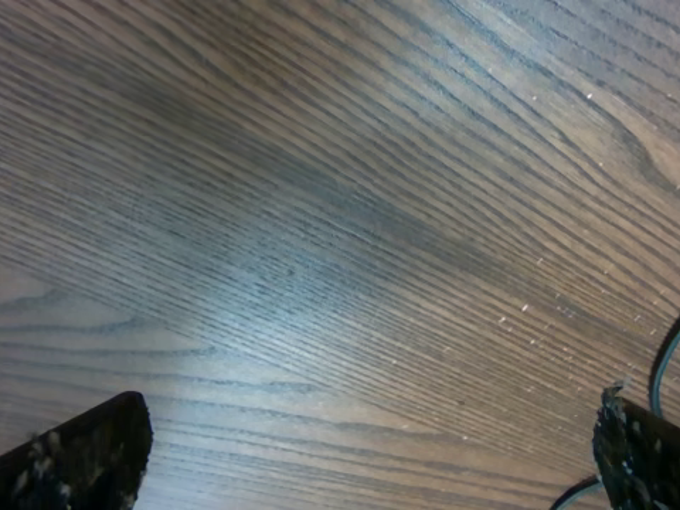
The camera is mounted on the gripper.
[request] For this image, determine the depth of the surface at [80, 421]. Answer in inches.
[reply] 3.1 inches
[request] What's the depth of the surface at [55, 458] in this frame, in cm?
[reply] 7.2 centimetres
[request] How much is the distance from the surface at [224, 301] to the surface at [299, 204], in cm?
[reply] 5.2 centimetres
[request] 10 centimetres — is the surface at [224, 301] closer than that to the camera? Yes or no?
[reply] no
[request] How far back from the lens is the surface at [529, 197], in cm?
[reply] 16.9 centimetres
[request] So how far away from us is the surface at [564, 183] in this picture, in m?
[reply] 0.166 metres
